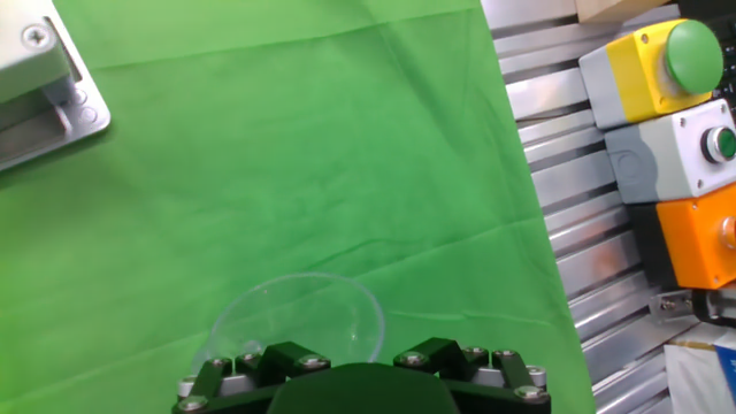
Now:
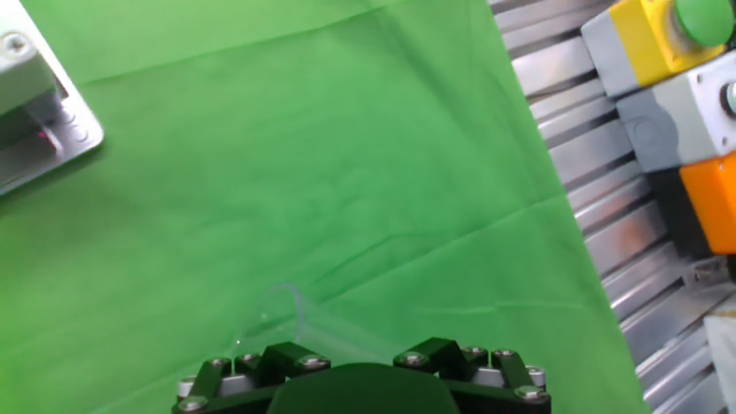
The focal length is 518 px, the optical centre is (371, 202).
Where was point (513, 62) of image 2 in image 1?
[507, 86]
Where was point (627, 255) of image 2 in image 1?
[597, 279]
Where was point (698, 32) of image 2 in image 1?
[685, 79]
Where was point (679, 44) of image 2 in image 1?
[668, 86]
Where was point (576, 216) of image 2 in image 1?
[551, 238]
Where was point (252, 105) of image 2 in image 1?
[253, 104]
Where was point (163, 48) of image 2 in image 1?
[175, 43]
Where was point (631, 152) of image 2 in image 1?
[614, 182]
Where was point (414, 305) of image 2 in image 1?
[386, 307]
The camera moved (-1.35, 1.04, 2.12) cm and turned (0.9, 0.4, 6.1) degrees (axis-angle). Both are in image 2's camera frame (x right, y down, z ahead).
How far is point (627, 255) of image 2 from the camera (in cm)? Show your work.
In image 1: (597, 279)
Lens distortion: small
Without the rotation = (597, 279) rotated by (-0.9, -0.4, -6.1) degrees = (600, 263)
Parallax in x = 600 - 627 = -27 px
Pixels from centre = 600 - 371 = 229 px
Depth = (focal length * move right - pixels from centre * move ahead) / parallax = (518 * (-1.35) - 229 * 2.12) / (-27) = (-699.3 - 485.48) / (-27) = -1184.78 / (-27) = 43.9 cm
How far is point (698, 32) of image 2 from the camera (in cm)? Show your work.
In image 1: (685, 79)
Lens distortion: small
Without the rotation = (685, 79) rotated by (-0.9, -0.4, -6.1) degrees = (665, 56)
Parallax in x = 665 - 698 = -33 px
Pixels from centre = 665 - 371 = 294 px
Depth = (focal length * move right - pixels from centre * move ahead) / parallax = (518 * (-1.35) - 294 * 2.12) / (-33) = (-699.3 - 623.28) / (-33) = -1322.58 / (-33) = 40.1 cm
